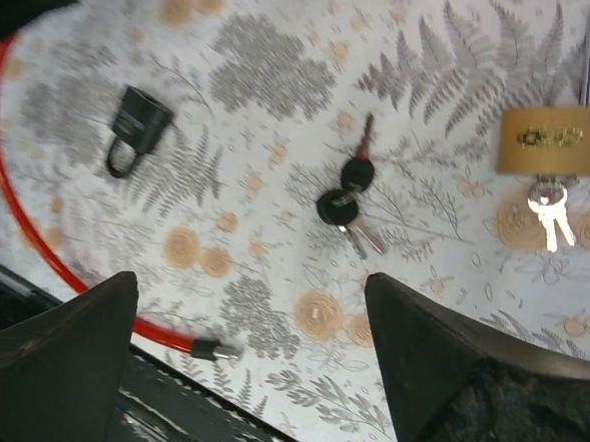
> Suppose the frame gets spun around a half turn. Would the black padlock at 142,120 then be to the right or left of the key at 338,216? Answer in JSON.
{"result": "right"}
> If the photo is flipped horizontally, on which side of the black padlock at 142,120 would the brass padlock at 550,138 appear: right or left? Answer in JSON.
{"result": "left"}
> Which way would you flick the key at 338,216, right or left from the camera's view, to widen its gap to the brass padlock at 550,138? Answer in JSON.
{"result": "left"}
